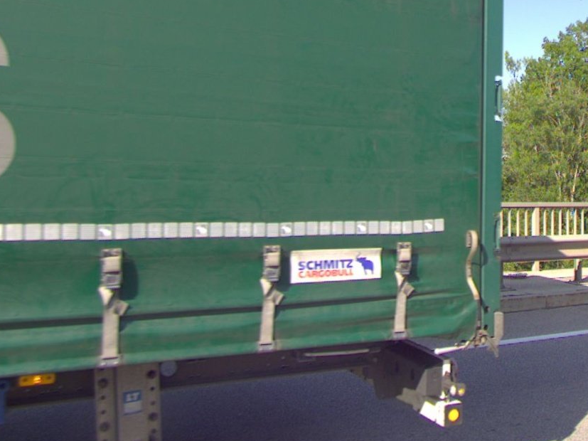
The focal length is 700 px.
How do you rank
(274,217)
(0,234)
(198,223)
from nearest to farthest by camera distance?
(0,234) → (198,223) → (274,217)

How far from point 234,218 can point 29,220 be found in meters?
0.65

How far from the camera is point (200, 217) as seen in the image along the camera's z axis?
8.56ft

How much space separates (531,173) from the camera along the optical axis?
10.4ft

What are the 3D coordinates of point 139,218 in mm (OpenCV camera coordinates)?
(-503, -10, 2493)

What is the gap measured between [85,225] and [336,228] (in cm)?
92

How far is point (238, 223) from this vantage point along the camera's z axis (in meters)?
2.64

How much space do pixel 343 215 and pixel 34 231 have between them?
3.59 feet

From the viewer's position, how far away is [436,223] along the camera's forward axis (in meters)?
3.00

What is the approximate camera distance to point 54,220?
7.87 feet

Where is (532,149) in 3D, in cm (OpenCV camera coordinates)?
(114, -32, 322)

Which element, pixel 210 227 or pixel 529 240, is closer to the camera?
pixel 210 227

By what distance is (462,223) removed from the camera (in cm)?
305

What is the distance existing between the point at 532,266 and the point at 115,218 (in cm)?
180

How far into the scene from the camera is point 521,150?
10.3 feet

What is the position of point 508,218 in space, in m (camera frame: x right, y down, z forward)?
(0.96, 0.00, 3.03)

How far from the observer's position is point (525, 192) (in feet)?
10.3

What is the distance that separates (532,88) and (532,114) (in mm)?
120

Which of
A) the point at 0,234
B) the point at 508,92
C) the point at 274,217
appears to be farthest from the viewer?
the point at 508,92

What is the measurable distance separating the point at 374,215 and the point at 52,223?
118 cm

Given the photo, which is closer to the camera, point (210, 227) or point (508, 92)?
point (210, 227)

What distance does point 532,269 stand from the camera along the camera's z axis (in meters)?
3.15
